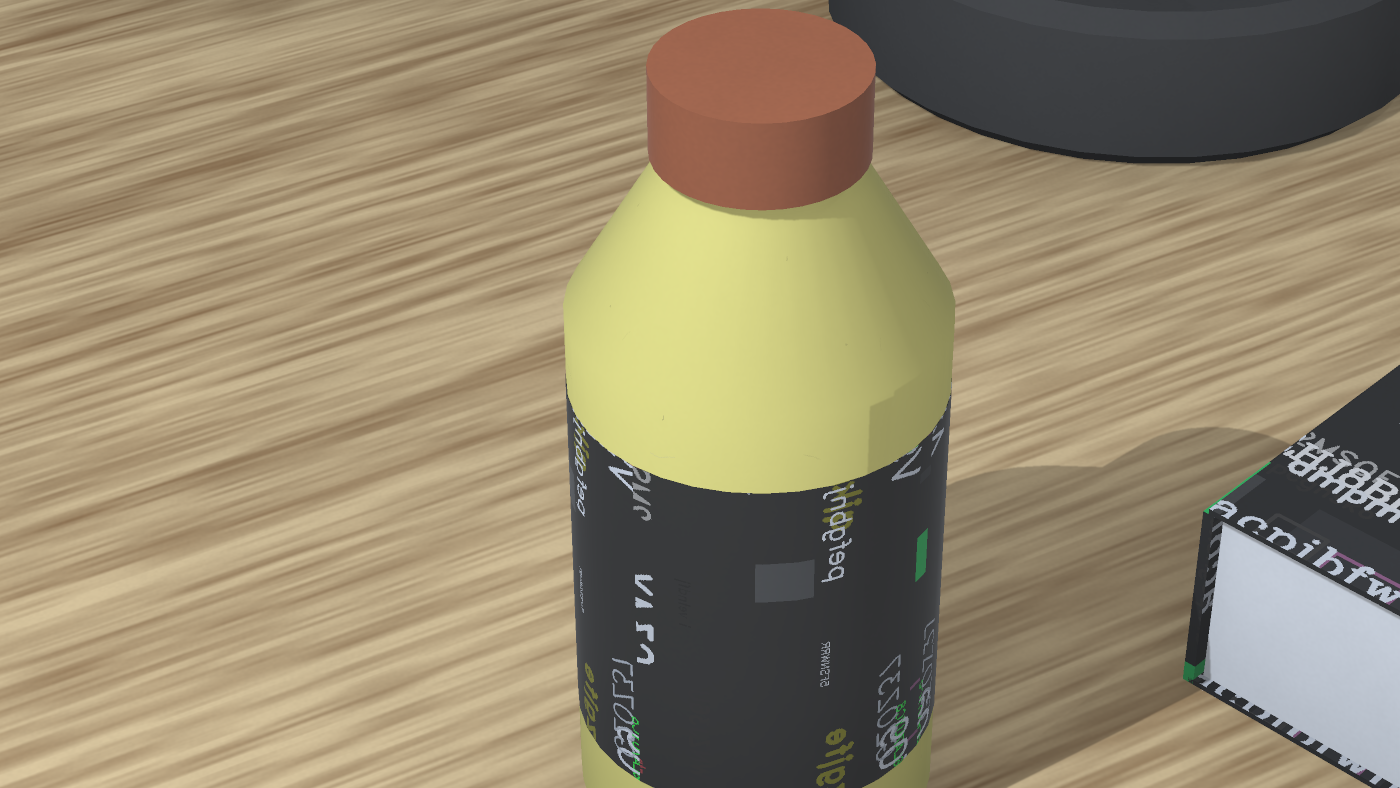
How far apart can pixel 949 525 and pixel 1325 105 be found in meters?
0.148

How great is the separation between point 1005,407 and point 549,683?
0.355 ft

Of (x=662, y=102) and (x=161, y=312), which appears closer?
(x=662, y=102)

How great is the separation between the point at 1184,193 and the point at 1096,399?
0.074 metres

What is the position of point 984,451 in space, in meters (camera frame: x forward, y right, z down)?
(0.517, 0.050, 0.010)

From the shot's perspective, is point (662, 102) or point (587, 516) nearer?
point (662, 102)

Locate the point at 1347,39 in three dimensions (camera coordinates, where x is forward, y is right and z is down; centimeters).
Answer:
(58.4, 12.9, -7.1)

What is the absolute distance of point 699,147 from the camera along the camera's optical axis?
37.4 cm

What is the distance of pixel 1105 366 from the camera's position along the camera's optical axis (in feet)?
1.764

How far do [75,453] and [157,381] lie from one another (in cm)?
2.4

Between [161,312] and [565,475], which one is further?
[161,312]

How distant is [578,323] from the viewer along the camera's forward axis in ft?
1.300

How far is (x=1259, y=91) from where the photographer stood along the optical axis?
58.2 centimetres

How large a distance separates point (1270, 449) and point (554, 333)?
0.133 metres

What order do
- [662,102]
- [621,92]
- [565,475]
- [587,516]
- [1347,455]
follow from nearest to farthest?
[662,102], [587,516], [1347,455], [565,475], [621,92]

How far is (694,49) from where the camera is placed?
0.385m

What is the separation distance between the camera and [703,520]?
393 millimetres

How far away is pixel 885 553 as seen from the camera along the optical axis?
40.3 centimetres

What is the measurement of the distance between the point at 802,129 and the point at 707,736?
3.74 inches

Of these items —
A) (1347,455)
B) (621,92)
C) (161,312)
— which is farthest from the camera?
(621,92)

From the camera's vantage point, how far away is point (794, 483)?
389 millimetres

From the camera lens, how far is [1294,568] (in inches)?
17.41

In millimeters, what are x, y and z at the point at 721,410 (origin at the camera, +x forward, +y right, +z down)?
(382, 3, 2)
